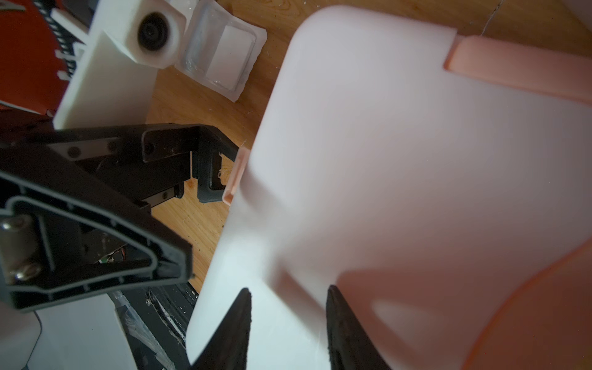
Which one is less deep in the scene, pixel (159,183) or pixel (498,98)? pixel (498,98)
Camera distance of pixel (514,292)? ~75 mm
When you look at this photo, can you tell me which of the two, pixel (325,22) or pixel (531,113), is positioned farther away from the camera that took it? pixel (325,22)
